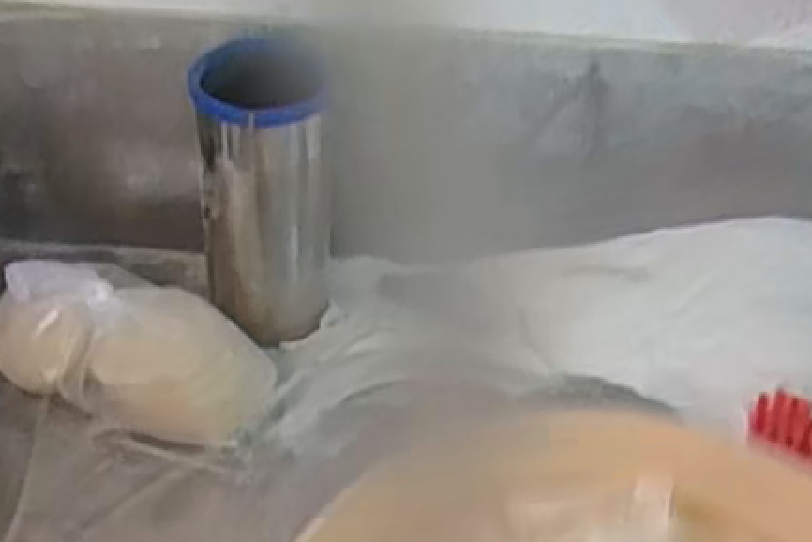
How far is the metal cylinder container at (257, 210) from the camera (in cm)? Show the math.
Edge pixels: (253, 35), (267, 346)
Real size ≈ 21.4 cm
Apparent size = √((267 - 253)² + (346 - 35)²) = 311 px
Focal length ≈ 1100 px
Depth = focal length · real size / apparent size = 1100 · 21.4 / 311 = 75.7 cm
